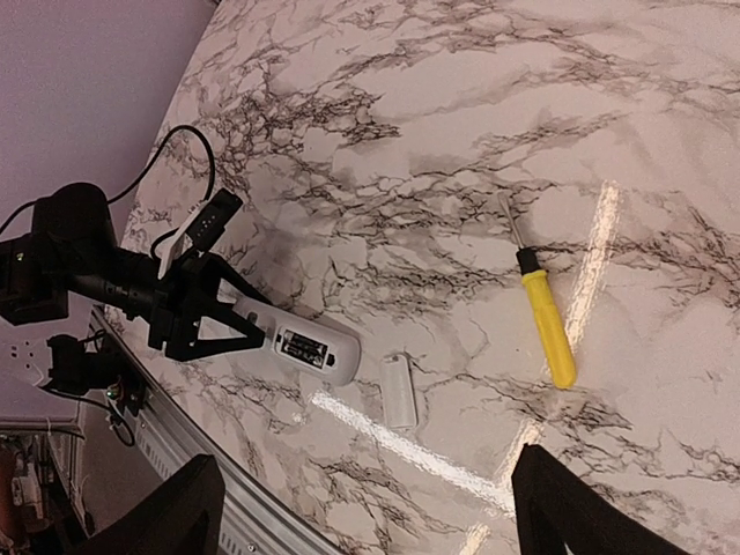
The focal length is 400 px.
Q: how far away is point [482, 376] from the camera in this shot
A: about 0.278 meters
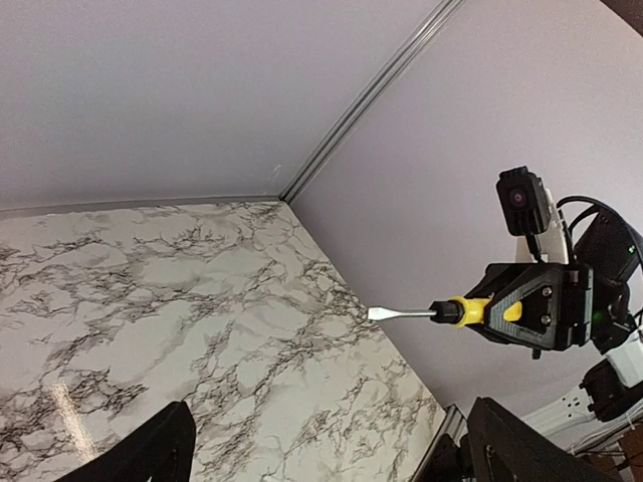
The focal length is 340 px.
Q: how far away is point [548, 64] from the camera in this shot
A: about 0.554 meters
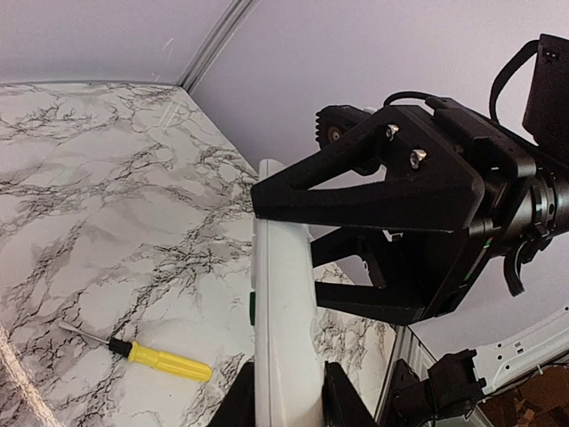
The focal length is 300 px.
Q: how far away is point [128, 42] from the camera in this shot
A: about 0.428 meters
